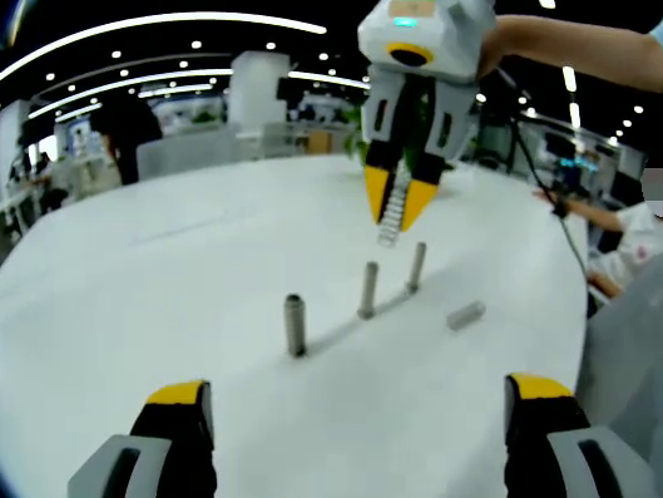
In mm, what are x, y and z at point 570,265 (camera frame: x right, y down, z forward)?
(479, 28, 374)

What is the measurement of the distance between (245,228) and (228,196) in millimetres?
219

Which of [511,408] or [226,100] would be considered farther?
[226,100]

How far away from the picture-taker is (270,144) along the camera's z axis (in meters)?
2.95

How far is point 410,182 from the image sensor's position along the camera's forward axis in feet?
0.61

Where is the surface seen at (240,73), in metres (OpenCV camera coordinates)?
(-1.711, -3.156, 3.847)

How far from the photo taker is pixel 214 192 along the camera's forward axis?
633mm

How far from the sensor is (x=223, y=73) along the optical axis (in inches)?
167.51

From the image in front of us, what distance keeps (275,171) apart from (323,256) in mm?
616

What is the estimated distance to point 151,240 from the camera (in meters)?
0.39

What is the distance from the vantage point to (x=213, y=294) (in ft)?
0.90

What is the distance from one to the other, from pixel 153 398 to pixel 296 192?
0.60 m

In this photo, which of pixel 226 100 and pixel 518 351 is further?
pixel 226 100

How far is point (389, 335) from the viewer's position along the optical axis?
234mm

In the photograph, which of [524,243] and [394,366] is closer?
[394,366]

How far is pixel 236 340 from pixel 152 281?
0.17 metres

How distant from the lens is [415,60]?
0.392ft
